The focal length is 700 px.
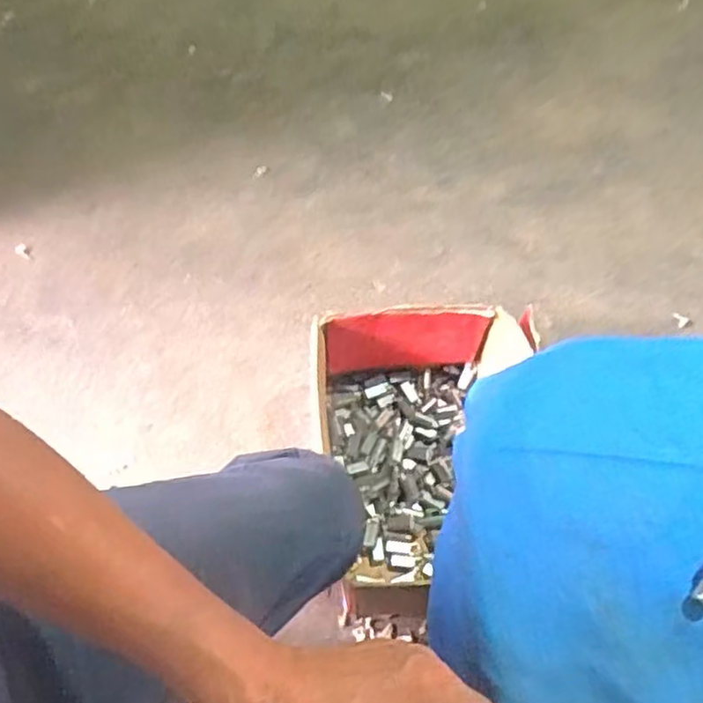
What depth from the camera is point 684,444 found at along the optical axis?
0.403 meters

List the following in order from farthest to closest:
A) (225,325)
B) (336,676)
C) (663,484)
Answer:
(225,325) → (663,484) → (336,676)

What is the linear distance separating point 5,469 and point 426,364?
0.841m

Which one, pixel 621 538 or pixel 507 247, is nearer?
pixel 621 538

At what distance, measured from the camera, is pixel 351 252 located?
127.1 centimetres

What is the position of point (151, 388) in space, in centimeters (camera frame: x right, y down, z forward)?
(-31.6, 6.6, 110.9)

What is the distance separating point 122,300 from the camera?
1.190m

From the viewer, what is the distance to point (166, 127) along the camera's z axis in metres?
1.504

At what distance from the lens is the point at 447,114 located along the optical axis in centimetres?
146.0

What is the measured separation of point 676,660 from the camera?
1.097 feet

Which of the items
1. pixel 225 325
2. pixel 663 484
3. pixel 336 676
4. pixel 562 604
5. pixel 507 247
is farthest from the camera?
pixel 507 247

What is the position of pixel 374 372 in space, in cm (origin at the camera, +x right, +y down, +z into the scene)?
(3.6, 3.9, 109.8)

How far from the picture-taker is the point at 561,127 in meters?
1.471

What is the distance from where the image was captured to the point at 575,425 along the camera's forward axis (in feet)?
1.317

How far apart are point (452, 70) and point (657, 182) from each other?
461 millimetres

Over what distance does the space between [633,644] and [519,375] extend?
0.526 feet

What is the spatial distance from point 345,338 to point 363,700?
2.433 ft

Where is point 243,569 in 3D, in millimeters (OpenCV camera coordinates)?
(-80, 164, 505)

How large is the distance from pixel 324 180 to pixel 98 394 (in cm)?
59.2

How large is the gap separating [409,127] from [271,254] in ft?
1.255

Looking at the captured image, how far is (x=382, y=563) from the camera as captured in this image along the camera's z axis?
96.8 centimetres

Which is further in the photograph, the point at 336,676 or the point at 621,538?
the point at 621,538

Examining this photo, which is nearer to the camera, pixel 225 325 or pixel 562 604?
pixel 562 604
